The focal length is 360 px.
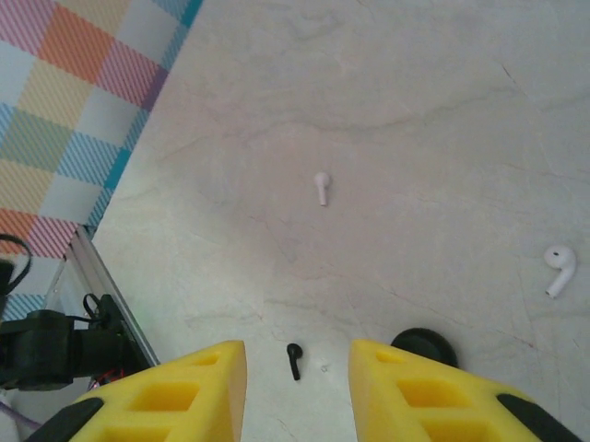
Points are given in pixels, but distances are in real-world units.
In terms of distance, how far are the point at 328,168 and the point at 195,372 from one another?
0.31m

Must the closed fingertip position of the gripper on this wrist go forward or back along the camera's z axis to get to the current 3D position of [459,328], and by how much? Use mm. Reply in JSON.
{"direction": "forward", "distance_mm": 167}

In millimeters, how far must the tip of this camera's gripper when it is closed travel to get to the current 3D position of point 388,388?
32

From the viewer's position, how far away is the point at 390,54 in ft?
1.14

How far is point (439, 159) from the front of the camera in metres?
0.29

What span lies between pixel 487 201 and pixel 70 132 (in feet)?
2.18

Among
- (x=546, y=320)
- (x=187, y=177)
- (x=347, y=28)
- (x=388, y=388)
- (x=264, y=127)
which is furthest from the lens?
(x=187, y=177)

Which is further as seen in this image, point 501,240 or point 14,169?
point 14,169

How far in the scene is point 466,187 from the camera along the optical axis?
0.28 metres

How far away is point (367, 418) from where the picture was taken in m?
0.07

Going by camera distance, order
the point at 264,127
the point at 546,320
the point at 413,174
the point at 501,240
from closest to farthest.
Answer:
the point at 546,320 < the point at 501,240 < the point at 413,174 < the point at 264,127

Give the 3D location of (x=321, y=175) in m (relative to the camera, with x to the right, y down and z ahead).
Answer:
(0.030, -0.046, 0.359)

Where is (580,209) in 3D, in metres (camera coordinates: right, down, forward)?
(0.186, -0.008, 0.231)

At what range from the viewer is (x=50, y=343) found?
0.43m

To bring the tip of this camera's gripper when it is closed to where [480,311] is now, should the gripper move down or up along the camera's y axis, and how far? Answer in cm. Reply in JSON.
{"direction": "down", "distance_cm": 2.8}

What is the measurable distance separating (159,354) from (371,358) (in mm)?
458

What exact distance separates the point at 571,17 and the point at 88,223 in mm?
786

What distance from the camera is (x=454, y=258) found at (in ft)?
0.89

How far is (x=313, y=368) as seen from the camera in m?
0.33

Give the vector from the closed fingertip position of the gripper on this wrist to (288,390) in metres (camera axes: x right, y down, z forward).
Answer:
(-0.004, 0.123, 0.244)

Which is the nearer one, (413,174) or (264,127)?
(413,174)

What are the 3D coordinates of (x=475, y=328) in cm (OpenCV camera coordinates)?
(13.0, 7.5, 25.3)

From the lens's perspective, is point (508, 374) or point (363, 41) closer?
point (508, 374)

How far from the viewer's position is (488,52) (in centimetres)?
28.9

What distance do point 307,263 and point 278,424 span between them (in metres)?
0.15

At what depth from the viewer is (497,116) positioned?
27.4 cm

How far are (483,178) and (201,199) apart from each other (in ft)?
1.11
